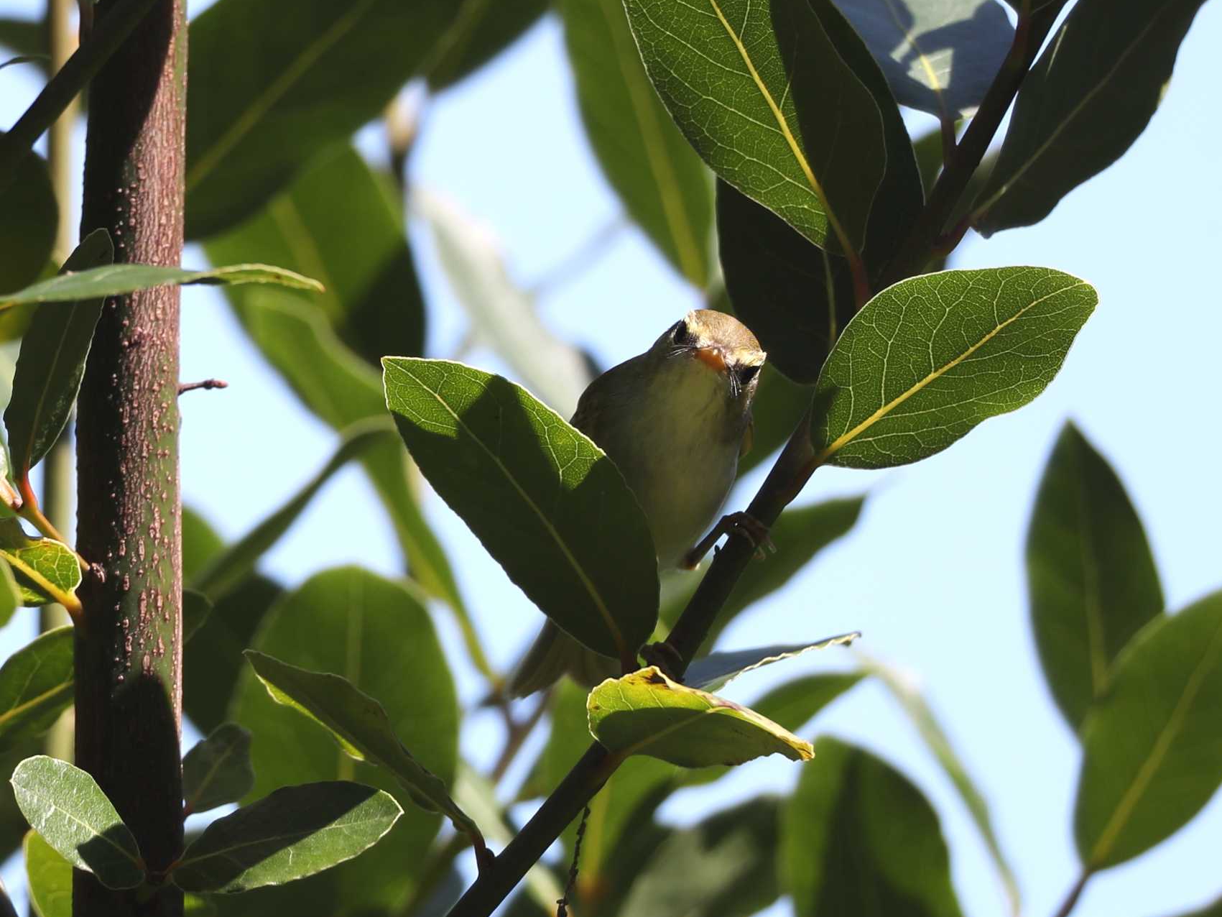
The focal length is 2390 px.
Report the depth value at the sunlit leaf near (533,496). 45.8 cm
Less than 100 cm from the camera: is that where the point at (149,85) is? Yes
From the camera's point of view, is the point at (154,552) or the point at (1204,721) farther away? The point at (1204,721)
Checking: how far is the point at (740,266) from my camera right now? 50.9 cm
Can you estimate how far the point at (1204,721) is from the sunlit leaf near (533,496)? 23.7 cm
